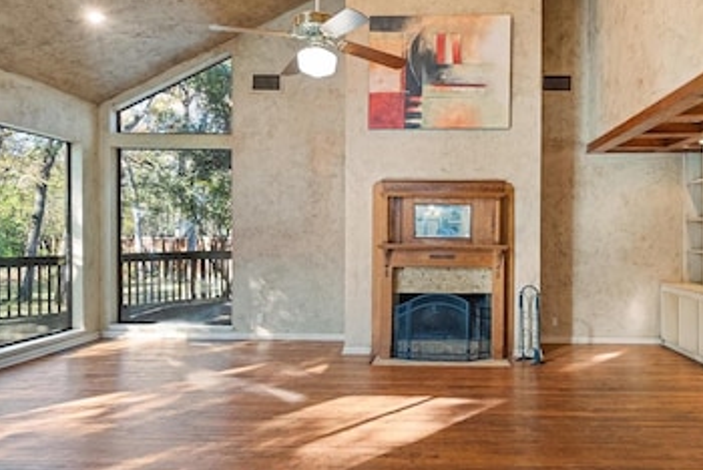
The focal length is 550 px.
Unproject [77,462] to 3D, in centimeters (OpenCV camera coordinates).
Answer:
(-164, 140, 368)

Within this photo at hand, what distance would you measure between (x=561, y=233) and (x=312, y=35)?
15.6 ft

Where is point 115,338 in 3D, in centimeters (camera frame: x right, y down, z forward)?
(-306, 139, 795)

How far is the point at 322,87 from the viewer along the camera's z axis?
7.57 m

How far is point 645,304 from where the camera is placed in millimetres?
6746

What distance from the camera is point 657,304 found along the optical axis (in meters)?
6.71

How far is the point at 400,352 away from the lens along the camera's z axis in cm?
630

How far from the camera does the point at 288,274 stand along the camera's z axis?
7.65 meters

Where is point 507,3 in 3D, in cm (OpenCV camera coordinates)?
(183, -267, 623)

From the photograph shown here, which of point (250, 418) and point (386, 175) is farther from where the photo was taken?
point (386, 175)

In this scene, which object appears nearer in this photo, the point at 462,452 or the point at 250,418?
the point at 462,452

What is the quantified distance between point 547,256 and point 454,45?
2.91 metres

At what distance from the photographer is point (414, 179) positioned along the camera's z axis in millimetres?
6340

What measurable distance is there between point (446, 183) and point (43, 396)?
4.31 m

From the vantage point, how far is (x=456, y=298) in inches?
248

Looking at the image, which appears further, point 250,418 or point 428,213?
point 428,213

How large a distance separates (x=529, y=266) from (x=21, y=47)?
5807 mm

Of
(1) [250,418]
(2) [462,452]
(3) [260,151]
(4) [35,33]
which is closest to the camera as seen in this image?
(2) [462,452]

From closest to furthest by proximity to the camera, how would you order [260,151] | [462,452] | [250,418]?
[462,452] < [250,418] < [260,151]

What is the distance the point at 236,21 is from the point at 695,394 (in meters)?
6.71

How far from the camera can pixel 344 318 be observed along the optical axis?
23.9 ft

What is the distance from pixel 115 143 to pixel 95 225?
114 centimetres

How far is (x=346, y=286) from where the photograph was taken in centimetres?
663
